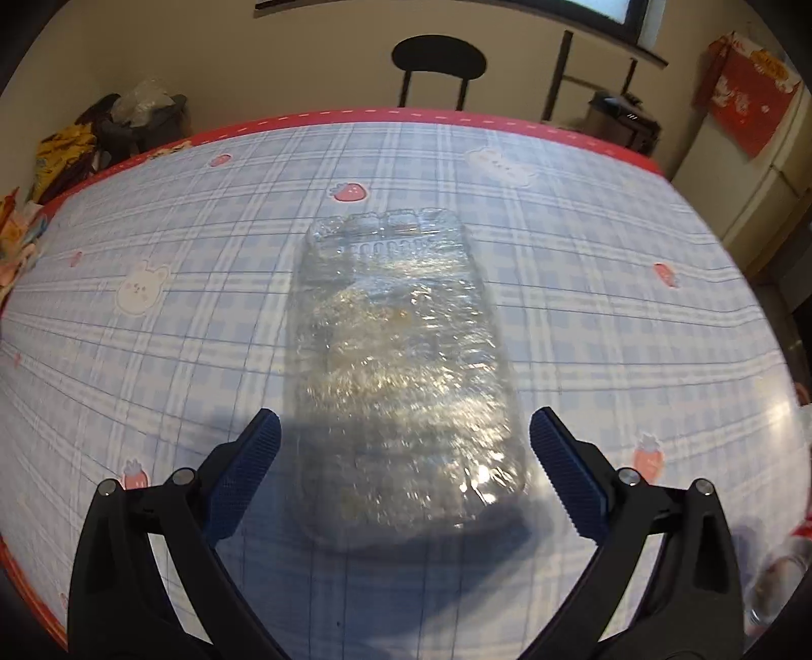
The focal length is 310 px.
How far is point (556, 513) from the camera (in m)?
0.12
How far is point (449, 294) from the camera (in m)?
0.18
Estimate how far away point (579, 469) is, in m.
0.07
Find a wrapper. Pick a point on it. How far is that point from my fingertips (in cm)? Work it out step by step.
Where the fingertips would meet: pixel (405, 406), depth ≈ 13.1 cm
Wrapper: pixel (410, 445), depth ≈ 13.5 cm
Forward = object depth - fingertip depth = 13.5 - 13.1 = 0.4 cm
Right of the fingertips ≈ 0.2 cm
Down from the fingertips ≈ 2.0 cm
Total distance = √(forward² + right² + down²) = √(0.4² + 0.2² + 2.0²) = 2.0 cm
